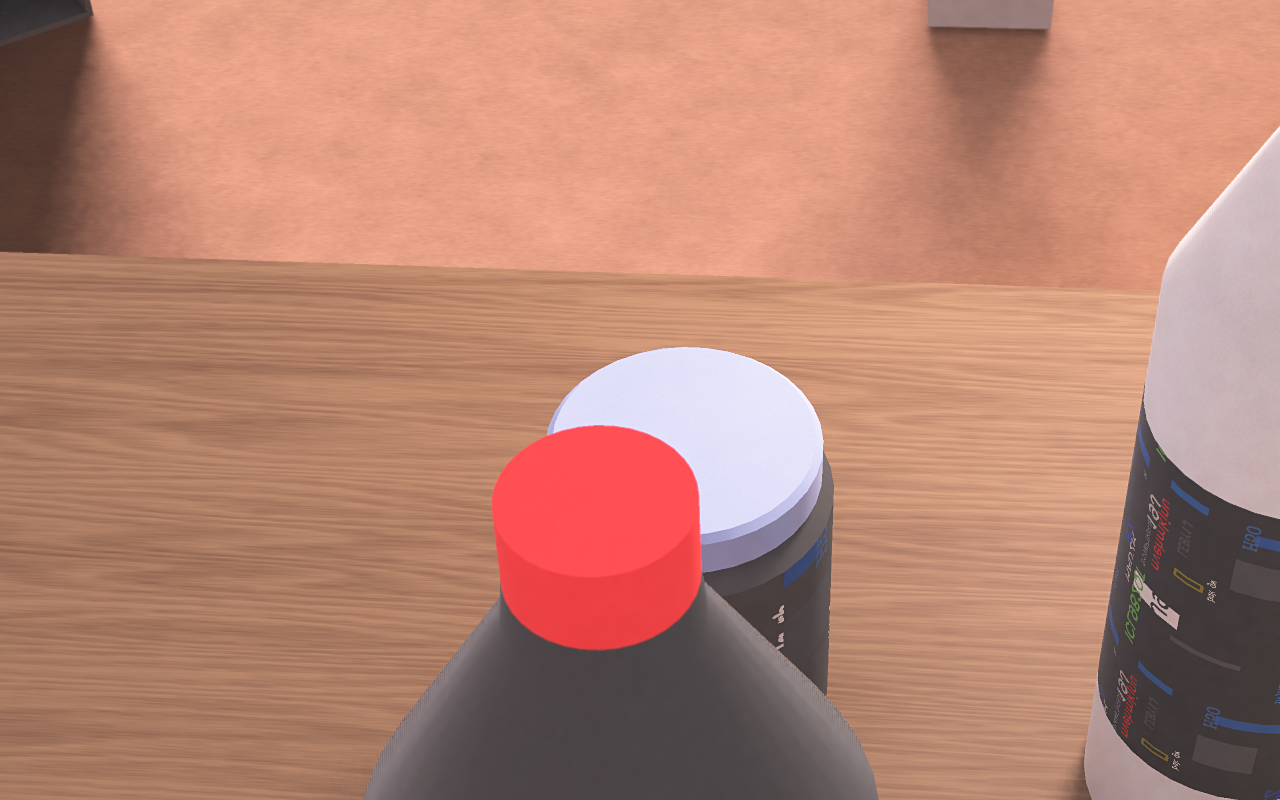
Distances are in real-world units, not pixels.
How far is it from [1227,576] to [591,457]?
0.888 ft

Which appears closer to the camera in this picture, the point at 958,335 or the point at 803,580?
the point at 803,580

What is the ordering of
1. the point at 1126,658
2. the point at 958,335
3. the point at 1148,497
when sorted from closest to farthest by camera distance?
the point at 1148,497 → the point at 1126,658 → the point at 958,335

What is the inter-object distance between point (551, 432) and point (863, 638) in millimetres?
142

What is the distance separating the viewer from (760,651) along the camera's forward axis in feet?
1.178

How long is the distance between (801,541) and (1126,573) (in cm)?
8.6

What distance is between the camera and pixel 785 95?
7.372 feet

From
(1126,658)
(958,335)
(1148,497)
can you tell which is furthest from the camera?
(958,335)

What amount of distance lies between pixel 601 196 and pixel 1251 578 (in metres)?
1.622

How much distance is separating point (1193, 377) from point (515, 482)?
0.247 metres

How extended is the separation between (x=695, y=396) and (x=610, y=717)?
0.300m

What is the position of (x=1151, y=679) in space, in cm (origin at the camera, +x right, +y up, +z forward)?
(13.5, -7.4, 59.8)

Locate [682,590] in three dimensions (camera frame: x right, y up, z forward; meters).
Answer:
(0.006, -0.028, 0.327)

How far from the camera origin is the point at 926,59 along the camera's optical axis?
2.281m

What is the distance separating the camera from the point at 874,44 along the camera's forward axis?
7.554ft

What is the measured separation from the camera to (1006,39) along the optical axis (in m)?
2.300

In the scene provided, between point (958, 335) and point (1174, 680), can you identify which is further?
point (958, 335)

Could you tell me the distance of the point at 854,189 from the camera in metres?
2.138

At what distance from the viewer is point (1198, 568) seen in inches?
22.02

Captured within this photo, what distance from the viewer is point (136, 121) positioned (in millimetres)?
2257

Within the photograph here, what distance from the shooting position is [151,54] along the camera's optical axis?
2.338 meters

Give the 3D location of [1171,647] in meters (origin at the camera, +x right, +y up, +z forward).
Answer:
(0.137, -0.064, 0.584)
